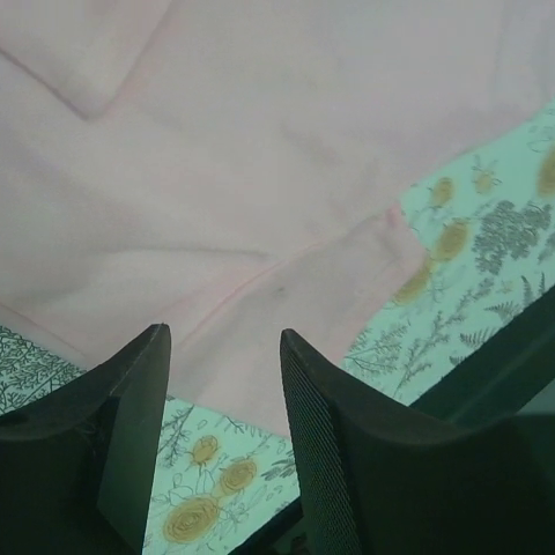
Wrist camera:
Q: Which side of the image should the floral cloth @ x=508, y=216 move toward to become horizontally centred? Return JSON.
A: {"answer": "left"}
Q: Quick one: is the floral cloth @ x=508, y=216 farther from the lens than the pink cloth @ x=115, y=167, or closer? Return JSON.
A: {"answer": "farther"}
Q: In the picture, would the floral cloth @ x=508, y=216 be moved right or left to get to the pink cloth @ x=115, y=167? Return JSON.
A: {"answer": "left"}
